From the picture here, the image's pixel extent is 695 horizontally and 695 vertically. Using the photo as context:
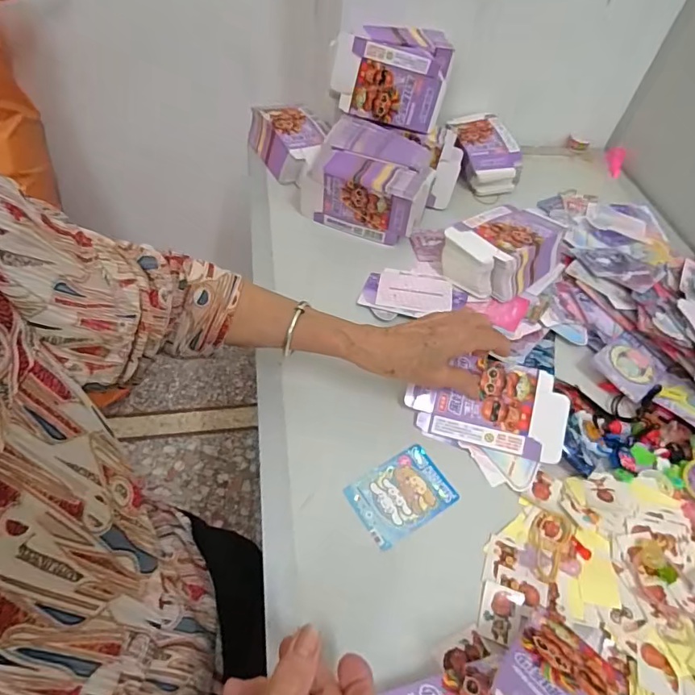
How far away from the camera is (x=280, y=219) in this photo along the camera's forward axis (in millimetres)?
623

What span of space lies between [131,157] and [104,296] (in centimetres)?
80.8

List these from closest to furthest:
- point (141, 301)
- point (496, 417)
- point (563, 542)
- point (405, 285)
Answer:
point (141, 301) → point (563, 542) → point (496, 417) → point (405, 285)

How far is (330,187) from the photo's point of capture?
0.582 m

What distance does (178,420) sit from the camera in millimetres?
1131

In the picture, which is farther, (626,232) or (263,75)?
(263,75)

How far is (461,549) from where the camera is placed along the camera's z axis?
39.7 cm

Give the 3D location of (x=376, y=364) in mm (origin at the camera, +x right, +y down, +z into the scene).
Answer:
(24, 14, 407)

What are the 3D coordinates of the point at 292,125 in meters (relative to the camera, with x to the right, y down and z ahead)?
(-0.078, -0.313, 0.670)

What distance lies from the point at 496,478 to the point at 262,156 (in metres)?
0.564

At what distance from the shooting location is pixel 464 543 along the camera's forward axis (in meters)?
0.401

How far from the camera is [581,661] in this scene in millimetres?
325

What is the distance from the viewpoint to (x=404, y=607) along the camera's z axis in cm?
36.8

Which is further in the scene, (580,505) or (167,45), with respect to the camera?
(167,45)

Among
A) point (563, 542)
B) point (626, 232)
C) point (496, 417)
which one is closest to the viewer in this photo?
point (563, 542)

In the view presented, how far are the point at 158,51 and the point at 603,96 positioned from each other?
763mm

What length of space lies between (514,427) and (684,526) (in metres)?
0.161

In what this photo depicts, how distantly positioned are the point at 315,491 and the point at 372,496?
0.165 ft

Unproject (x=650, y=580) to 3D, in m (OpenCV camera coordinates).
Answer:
(0.245, 0.189, 0.386)

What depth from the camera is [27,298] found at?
211 millimetres

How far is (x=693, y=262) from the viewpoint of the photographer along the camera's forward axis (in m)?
0.637

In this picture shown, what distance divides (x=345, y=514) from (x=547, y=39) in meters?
0.650
